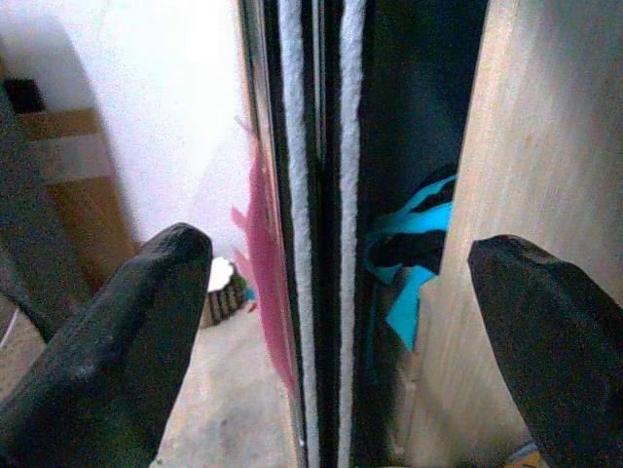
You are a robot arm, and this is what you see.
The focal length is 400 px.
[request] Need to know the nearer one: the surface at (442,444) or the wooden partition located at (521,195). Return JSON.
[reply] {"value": "wooden partition located at (521,195)"}
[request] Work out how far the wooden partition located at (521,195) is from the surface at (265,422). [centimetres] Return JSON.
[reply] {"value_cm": 72.4}
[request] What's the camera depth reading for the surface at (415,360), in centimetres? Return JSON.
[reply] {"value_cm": 42.3}
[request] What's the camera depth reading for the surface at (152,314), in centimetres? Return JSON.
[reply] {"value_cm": 6.6}
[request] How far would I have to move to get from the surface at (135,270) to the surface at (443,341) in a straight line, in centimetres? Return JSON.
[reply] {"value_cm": 37.1}
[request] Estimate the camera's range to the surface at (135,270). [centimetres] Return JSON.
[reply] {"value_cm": 7.1}
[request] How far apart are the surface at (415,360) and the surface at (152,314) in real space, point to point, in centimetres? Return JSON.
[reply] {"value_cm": 40.3}
